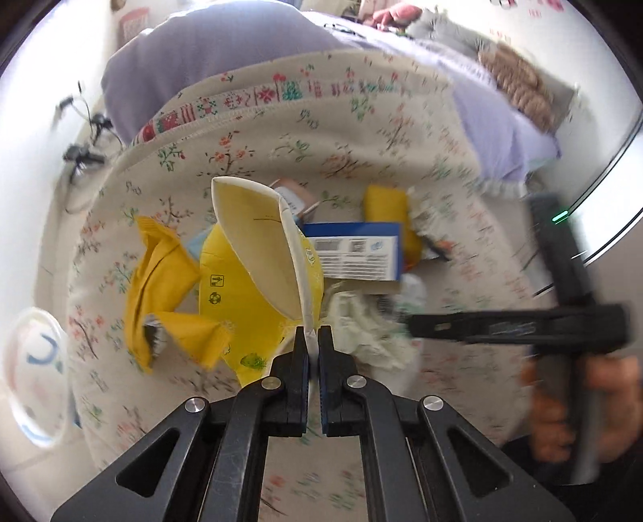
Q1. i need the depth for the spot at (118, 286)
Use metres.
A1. 0.192 metres.

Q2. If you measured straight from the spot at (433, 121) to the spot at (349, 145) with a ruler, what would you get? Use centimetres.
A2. 16.9 centimetres.

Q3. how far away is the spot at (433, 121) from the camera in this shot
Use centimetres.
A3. 28.2 centimetres.

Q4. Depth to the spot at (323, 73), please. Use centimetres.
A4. 18.5 centimetres.

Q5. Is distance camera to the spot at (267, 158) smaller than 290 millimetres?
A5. Yep.

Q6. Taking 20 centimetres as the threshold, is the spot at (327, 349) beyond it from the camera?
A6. Nope.

